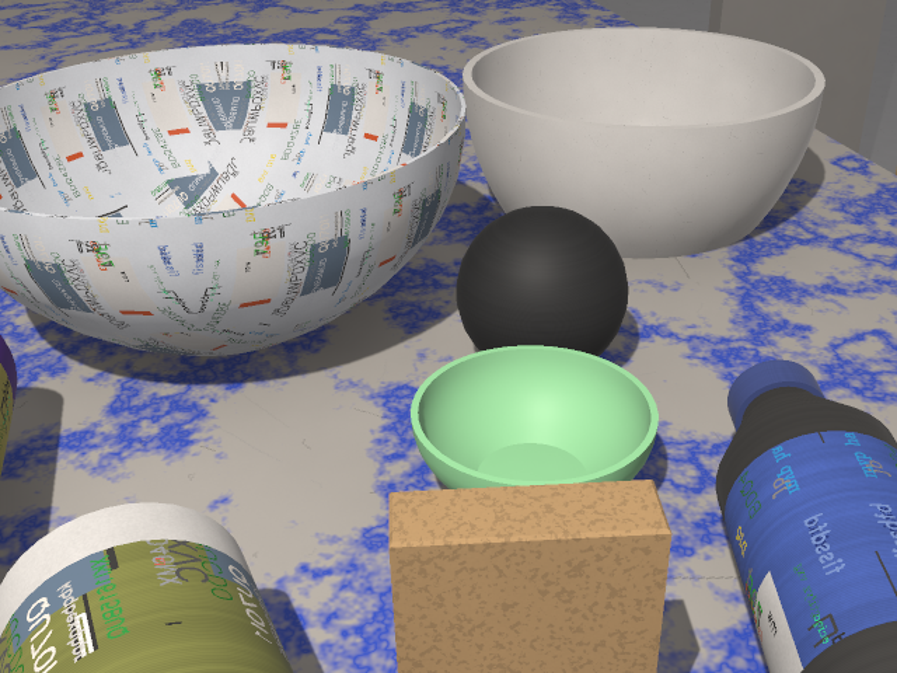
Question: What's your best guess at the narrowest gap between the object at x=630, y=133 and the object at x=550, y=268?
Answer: 5.5 centimetres

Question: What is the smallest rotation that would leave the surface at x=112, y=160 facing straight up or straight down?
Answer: 58°

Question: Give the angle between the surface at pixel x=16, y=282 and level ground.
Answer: 68°

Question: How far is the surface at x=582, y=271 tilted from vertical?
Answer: 39°

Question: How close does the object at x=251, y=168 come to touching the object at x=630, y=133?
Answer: 2.8 centimetres

